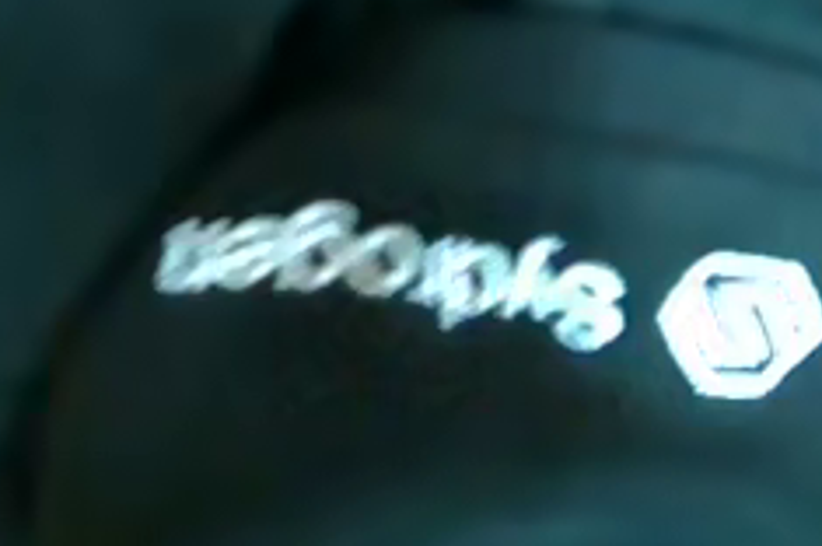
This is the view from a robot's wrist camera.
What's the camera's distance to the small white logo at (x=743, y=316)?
Close to 12.8 centimetres.
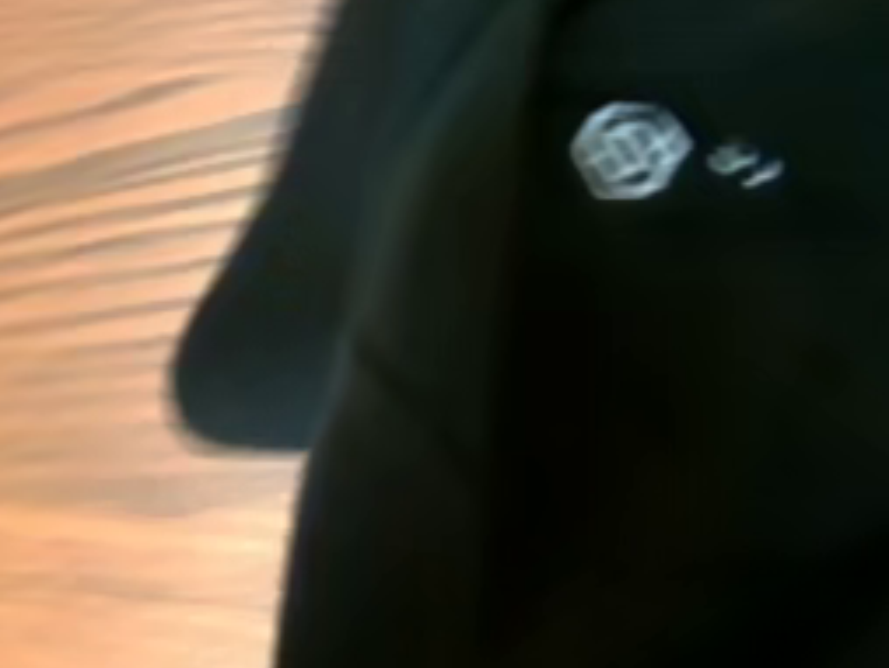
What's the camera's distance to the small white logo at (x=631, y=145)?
Close to 27.9 centimetres.
